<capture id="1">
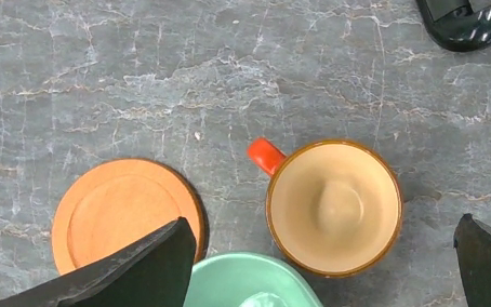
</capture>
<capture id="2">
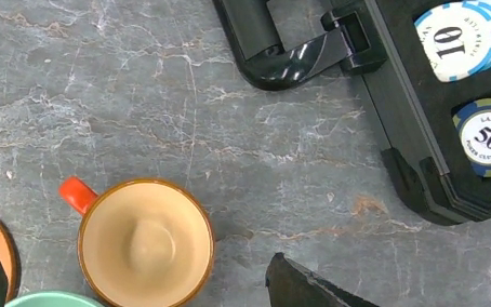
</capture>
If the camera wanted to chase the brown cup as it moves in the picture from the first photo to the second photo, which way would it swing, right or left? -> Left.
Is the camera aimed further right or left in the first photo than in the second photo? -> Left.
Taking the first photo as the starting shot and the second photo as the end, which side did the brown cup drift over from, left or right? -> Right.
